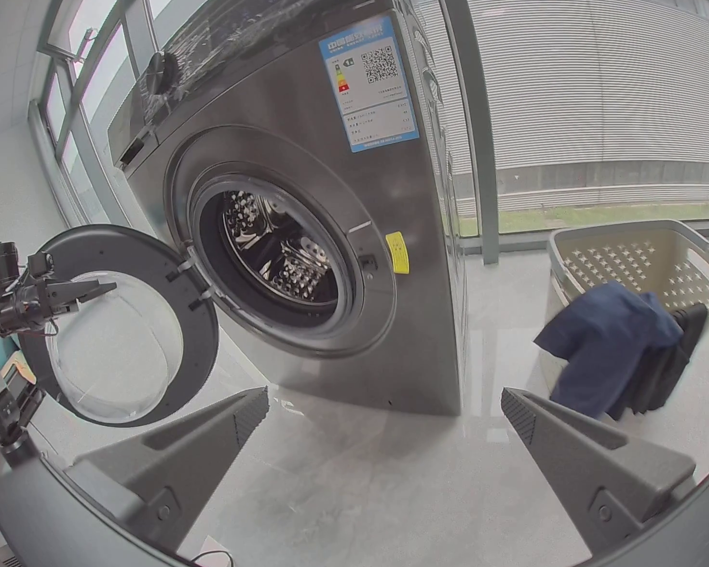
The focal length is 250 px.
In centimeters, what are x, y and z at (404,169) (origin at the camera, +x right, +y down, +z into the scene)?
(4.6, -10.7, 21.8)

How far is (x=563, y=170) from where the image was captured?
715 millimetres

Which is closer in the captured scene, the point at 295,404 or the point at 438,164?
the point at 438,164

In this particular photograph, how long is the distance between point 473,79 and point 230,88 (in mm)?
707

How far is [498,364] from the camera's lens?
23.58 inches

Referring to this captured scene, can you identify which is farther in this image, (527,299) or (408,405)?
(527,299)

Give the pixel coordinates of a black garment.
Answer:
(666, 368)

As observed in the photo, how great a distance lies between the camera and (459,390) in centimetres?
44.5

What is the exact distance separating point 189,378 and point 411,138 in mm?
637

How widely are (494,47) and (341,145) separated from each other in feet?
2.83

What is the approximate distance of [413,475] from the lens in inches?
18.37

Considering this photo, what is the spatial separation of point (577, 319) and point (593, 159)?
87.9 centimetres

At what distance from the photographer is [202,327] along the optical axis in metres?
0.50

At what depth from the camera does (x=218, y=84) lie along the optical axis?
0.21m

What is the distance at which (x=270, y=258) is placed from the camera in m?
0.71

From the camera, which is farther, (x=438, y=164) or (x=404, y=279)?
(x=404, y=279)

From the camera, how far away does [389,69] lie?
0.535 ft

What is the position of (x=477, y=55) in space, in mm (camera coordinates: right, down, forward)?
(344, -659, 496)
